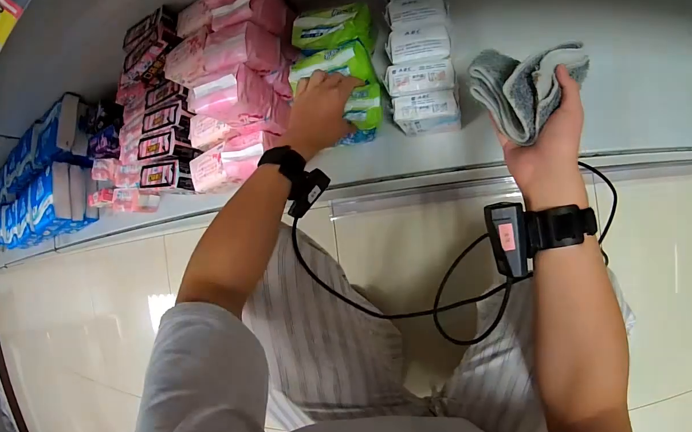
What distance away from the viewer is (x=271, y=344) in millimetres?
416

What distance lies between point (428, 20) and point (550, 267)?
0.440 metres

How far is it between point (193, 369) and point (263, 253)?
7.65 inches

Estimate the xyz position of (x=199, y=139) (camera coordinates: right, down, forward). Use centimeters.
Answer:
(-30.2, -15.6, 66.5)

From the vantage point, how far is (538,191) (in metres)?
0.286

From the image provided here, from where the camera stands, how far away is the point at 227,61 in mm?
485

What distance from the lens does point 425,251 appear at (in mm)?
737

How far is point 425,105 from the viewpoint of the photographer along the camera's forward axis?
19.70 inches

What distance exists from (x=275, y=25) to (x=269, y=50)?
5.7 cm

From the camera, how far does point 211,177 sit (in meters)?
0.625

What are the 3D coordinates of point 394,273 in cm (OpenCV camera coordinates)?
(10.5, 12.5, 75.4)

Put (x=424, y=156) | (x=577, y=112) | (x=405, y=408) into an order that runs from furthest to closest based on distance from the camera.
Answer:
(x=424, y=156)
(x=405, y=408)
(x=577, y=112)

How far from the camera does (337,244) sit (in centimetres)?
82.1

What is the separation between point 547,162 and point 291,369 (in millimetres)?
379

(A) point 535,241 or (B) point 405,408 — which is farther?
(B) point 405,408

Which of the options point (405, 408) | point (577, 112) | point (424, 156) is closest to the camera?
point (577, 112)

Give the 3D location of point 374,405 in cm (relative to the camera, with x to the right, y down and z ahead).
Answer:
(3.4, 27.6, 46.2)

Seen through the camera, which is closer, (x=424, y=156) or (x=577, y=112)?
(x=577, y=112)

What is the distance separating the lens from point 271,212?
41.8cm

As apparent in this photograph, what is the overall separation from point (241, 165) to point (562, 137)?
49.1 cm

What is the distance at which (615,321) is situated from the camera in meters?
0.235

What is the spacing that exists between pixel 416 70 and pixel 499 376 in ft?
1.469
